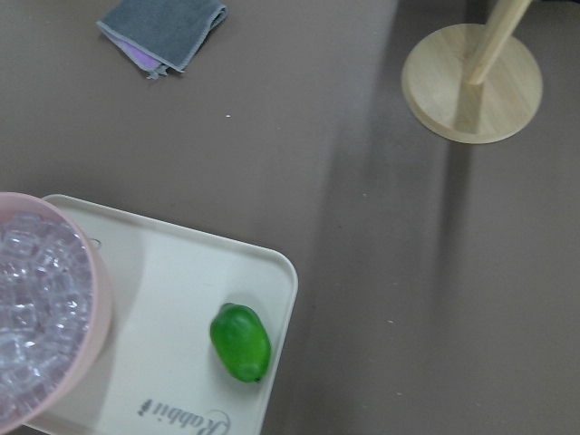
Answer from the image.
What's the distance from my viewpoint to the spot at pixel column 499, row 164? 44.5 cm
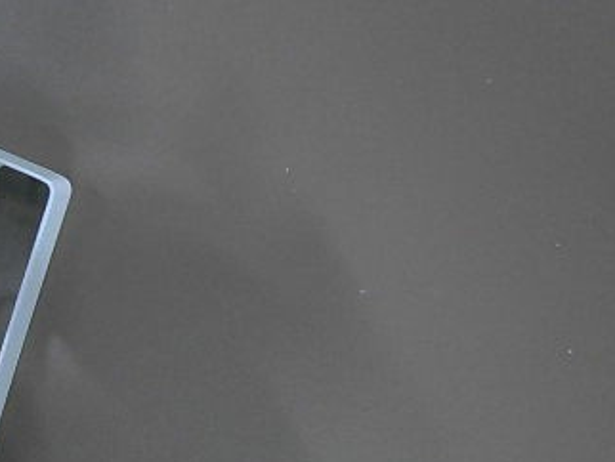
What's the distance from my viewpoint to the spot at pixel column 172, row 237? 34.2 cm
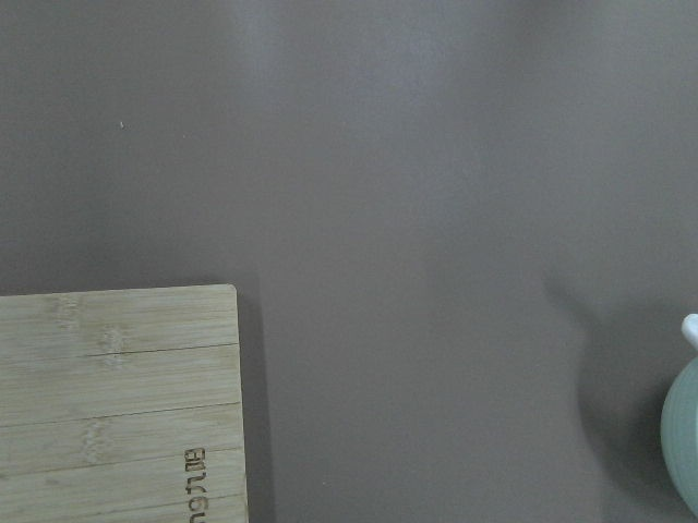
What's the distance from my viewpoint to the spot at pixel column 377, row 110? 34.4 cm
